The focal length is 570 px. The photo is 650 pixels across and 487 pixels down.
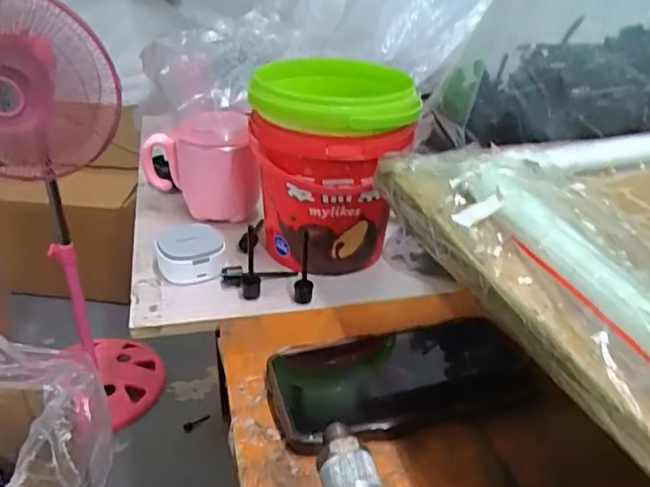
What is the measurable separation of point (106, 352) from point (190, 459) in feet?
1.201

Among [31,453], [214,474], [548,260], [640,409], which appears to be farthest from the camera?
[214,474]

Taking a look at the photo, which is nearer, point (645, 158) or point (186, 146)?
point (645, 158)

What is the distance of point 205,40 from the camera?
68.8cm

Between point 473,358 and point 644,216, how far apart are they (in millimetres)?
263

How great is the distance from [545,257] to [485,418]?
0.145 m

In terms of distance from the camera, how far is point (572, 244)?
0.243 m

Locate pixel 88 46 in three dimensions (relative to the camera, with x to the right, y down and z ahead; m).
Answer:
(-0.376, -0.313, 0.913)

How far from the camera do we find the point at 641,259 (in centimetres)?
24.9

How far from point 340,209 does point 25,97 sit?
0.711 metres

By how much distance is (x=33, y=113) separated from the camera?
3.021ft

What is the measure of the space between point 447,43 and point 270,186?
0.769ft

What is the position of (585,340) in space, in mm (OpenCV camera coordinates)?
(94, 35, 207)

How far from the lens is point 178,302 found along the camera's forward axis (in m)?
0.442

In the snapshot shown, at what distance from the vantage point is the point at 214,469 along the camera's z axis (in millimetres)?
1188

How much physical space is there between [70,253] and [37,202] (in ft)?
1.217

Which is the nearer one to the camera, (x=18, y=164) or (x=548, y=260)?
(x=548, y=260)

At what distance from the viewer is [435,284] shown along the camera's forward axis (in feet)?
1.586

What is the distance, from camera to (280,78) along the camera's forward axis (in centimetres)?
48.8

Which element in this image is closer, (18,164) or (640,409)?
(640,409)

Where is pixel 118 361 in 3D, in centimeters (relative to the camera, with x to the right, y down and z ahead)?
(-48.8, 27.9, 135.9)

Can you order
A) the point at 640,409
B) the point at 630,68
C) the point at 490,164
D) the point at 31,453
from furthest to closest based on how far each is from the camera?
1. the point at 31,453
2. the point at 630,68
3. the point at 490,164
4. the point at 640,409

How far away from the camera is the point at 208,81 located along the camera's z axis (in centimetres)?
59.2
